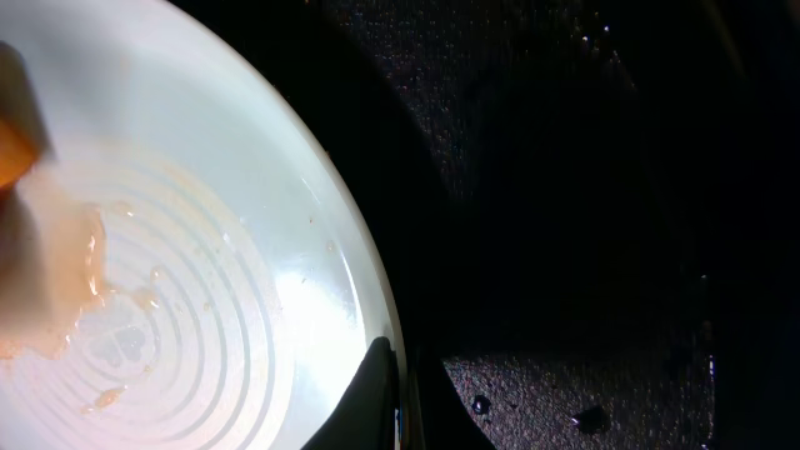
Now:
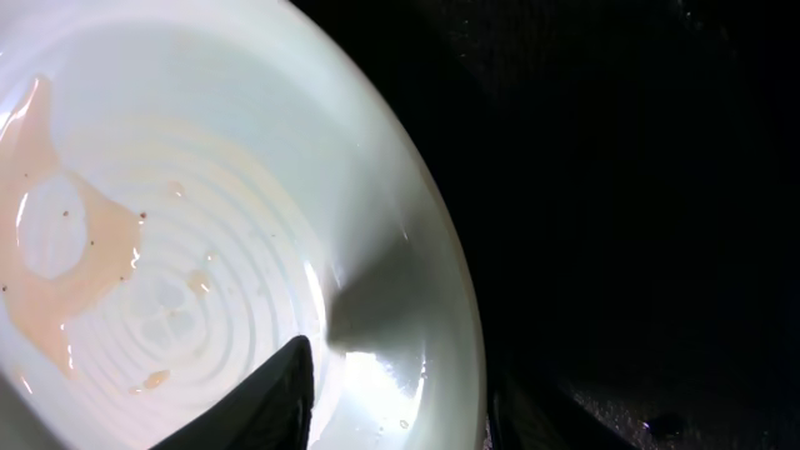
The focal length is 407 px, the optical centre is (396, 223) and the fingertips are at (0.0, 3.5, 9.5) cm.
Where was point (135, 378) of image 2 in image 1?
[87, 397]
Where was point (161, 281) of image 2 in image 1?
[109, 300]
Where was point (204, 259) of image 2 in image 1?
[151, 275]
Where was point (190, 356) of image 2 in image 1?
[141, 373]
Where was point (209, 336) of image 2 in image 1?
[159, 351]
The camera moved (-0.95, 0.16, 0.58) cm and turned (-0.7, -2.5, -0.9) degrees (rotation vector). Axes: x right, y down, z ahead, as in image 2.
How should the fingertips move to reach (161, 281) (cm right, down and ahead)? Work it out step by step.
In image 1: (109, 300)
Lens distortion: small, but the parallax is too slight for a reliable depth
Estimated depth ≈ 11.3 cm
Right of the camera = (x − centre x) × depth ÷ focal length = (161 − 396) × 11.3 ÷ 407 = -6.5 cm
Down from the camera = (y − centre y) × depth ÷ focal length = (281 − 223) × 11.3 ÷ 407 = 1.6 cm
From the fingertips = (right, down, depth) − fingertips = (-6.5, 1.6, 11.3) − (0.0, 3.5, 9.5) = (-6.5, -1.9, 1.8) cm
Would closing now pinch that exact spot? no
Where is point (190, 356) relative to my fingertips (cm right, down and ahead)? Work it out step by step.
In image 1: (141, 373)
Lens distortion: small, but the parallax is too slight for a reliable depth
Estimated depth ≈ 11.6 cm
Right of the camera = (x − centre x) × depth ÷ focal length = (190 − 396) × 11.6 ÷ 407 = -5.9 cm
Down from the camera = (y − centre y) × depth ÷ focal length = (356 − 223) × 11.6 ÷ 407 = 3.8 cm
From the fingertips = (right, down, depth) − fingertips = (-5.9, 3.8, 11.6) − (0.0, 3.5, 9.5) = (-5.9, 0.3, 2.1) cm
Would closing now pinch that exact spot? no
